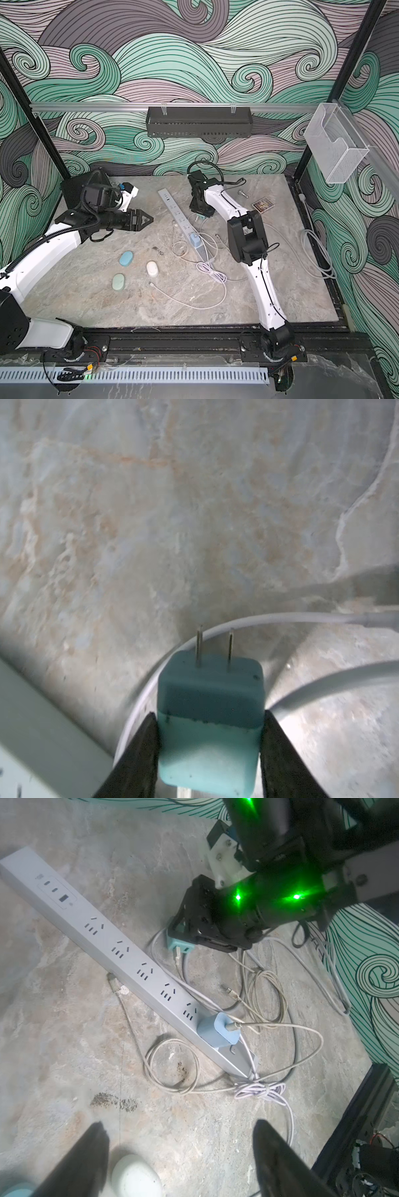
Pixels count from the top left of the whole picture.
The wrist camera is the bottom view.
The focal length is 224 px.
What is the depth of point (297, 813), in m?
0.170
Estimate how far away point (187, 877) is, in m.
0.451
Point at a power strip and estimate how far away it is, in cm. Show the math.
Pixel: (126, 953)
Edge pixels: (7, 856), (249, 1070)
Size in pixels = sqrt((249 - 7)^2 + (1070 - 856)^2) = 323 px
True size: about 43.1 cm
Distance from the camera = focal length * true size / size in pixels = 224 * 43.1 / 323 = 29.9 cm
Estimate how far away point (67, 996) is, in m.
0.288
